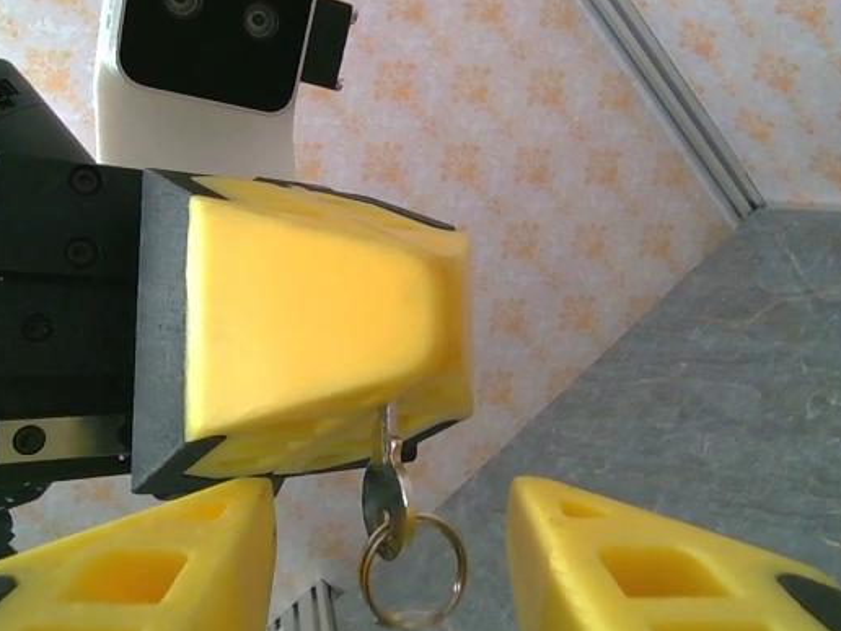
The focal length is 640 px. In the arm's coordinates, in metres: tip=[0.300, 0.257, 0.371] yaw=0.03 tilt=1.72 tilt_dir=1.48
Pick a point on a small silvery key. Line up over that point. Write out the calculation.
Small silvery key: pixel (387, 489)
Going straight down, the gripper lands at: (392, 506)
Offset right in the image ~ -0.005 m
Offset up in the image ~ 0.012 m
Image right, in the arm's axes = (cos(yaw), sin(yaw)) = (cos(0.03), sin(0.03)) = (1.000, 0.030)
Image up, in the arm's axes = (-sin(yaw), cos(yaw)) = (-0.030, 1.000)
Move = offset right * image right + offset up * image up = -0.005 * (1.000, 0.030) + 0.012 * (-0.030, 1.000) = (-0.005, 0.012) m
Target = tip + move = (0.300, 0.257) + (-0.005, 0.012) = (0.295, 0.269) m
Length of the move = sqrt((-0.005)**2 + 0.012**2) = 0.013 m
Lined up to begin with (within 0.02 m)? 0.013 < 0.02, so yes
